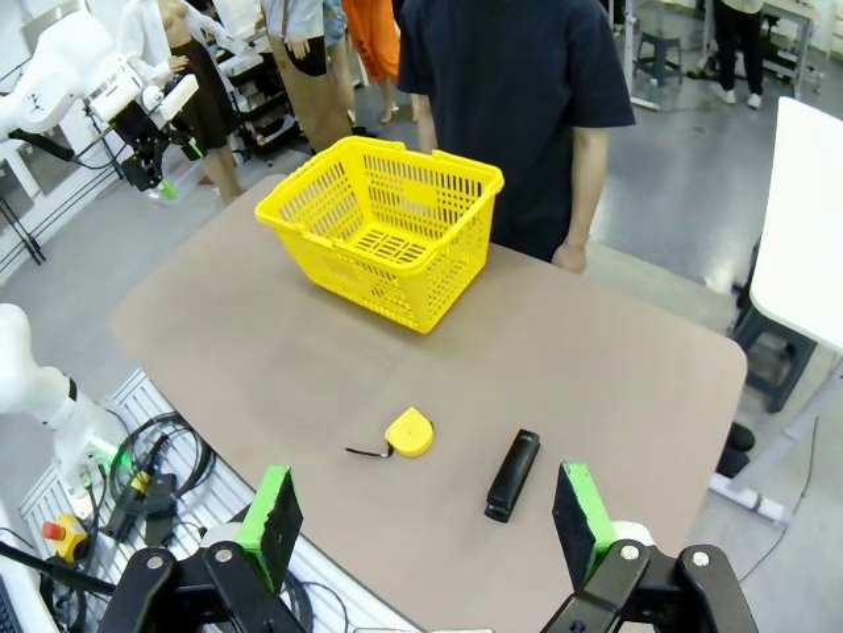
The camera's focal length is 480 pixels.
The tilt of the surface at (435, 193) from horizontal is 82 deg.
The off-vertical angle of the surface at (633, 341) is 90 deg.
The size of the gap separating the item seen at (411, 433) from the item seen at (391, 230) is 0.121 m.
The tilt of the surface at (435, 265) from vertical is 15 deg.
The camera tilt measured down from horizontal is 49 deg.
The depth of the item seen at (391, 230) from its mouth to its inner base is 0.186 m.
